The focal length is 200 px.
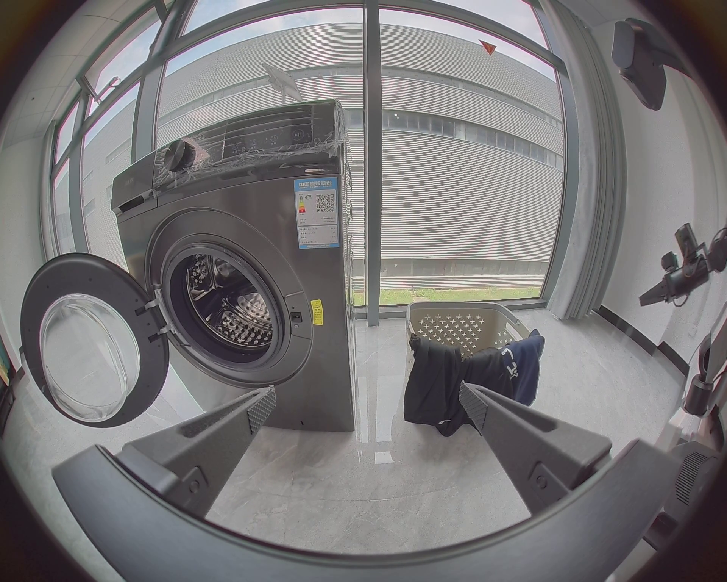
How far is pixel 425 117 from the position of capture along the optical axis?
79.1 cm

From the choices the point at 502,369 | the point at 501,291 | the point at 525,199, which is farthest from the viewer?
the point at 501,291

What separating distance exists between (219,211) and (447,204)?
3.597 feet

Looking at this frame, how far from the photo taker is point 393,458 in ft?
1.59

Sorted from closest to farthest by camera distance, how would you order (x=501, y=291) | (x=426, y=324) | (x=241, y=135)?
(x=241, y=135)
(x=426, y=324)
(x=501, y=291)

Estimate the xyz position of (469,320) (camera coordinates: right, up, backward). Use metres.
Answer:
(0.401, -0.113, -0.682)

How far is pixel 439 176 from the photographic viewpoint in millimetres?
944

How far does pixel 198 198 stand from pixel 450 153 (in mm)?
1146

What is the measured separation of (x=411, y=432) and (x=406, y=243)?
939 millimetres

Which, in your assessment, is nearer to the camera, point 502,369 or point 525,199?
point 502,369

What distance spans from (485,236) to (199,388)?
1.61 metres

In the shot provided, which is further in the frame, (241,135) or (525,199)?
(525,199)

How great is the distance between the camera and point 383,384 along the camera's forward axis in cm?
76.6

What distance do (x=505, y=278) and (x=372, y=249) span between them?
3.506 feet

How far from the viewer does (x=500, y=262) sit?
1212 millimetres

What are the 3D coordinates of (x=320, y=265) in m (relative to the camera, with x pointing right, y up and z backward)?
(-0.071, 0.041, -0.327)

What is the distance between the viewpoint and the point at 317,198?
0.28 m

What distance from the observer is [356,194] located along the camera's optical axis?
91.3 cm

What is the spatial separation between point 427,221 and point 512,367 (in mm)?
877

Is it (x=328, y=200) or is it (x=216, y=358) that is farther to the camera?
(x=216, y=358)

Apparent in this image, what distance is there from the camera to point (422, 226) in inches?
42.17

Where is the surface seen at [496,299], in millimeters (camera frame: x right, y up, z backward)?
(1030, -68, -1336)

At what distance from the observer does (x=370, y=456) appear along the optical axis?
0.49 meters
